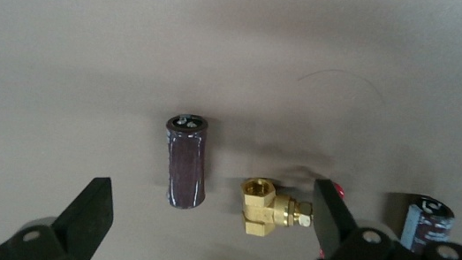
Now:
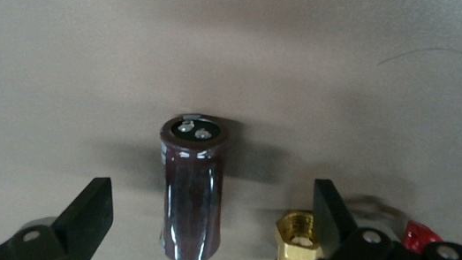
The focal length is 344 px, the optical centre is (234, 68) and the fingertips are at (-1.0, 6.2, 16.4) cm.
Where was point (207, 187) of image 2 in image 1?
[195, 156]
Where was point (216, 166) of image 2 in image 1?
[200, 143]
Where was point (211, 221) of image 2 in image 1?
[198, 180]
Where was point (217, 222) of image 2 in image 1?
[202, 181]
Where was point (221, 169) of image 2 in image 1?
[203, 146]
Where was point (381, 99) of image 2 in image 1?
[302, 102]
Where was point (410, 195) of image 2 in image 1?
[327, 164]
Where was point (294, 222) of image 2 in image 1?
[253, 184]
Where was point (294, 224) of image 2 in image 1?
[253, 185]
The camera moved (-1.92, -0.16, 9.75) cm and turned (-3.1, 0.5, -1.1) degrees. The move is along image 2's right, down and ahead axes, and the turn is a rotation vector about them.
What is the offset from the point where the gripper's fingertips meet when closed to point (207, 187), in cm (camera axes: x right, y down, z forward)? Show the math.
Match in image 1: (195, 156)
Lens distortion: small
With the camera's turn undone = (195, 156) rotated by (3.1, -0.5, 1.1) degrees = (191, 136)
Parallax in y = 136 - 187 = -51 px
Pixels from centre = 136 - 68 = 68 px
Depth = (focal length · move down - pixels from centre · move ahead) / parallax = (344 · (-0.16) - 68 · 9.75) / (-51) = (-55.04 - 663) / (-51) = -718.04 / (-51) = 14.1 cm
Right of the camera = (x - centre x) · depth / focal length = (207 - 234) · 14.1 / 344 = -1.1 cm
Down from the camera = (y - centre y) · depth / focal length = (187 - 68) · 14.1 / 344 = 4.9 cm
Offset = (right, down, depth) - fingertips = (-1.1, 4.9, 14.1) - (-1.0, 6.2, 16.4) = (-0.1, -1.3, -2.3) cm
Is that point where the fingertips would close? maybe
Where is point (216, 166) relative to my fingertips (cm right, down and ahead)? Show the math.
Match in image 1: (200, 143)
Lens distortion: small
With the camera's turn undone = (200, 143) rotated by (3.1, -0.5, 1.1) degrees = (196, 123)
Parallax in y = 123 - 166 = -43 px
Pixels from centre = 123 - 68 = 55 px
Depth = (focal length · move down - pixels from centre · move ahead) / parallax = (344 · (-0.16) - 55 · 9.75) / (-43) = (-55.04 - 536.25) / (-43) = -591.29 / (-43) = 13.8 cm
Right of the camera = (x - centre x) · depth / focal length = (216 - 234) · 13.8 / 344 = -0.7 cm
Down from the camera = (y - centre y) · depth / focal length = (166 - 68) · 13.8 / 344 = 3.9 cm
Offset = (right, down, depth) - fingertips = (-0.7, 3.9, 13.8) - (-1.0, 6.2, 16.4) = (0.3, -2.3, -2.6) cm
Is that point where the fingertips would close? no
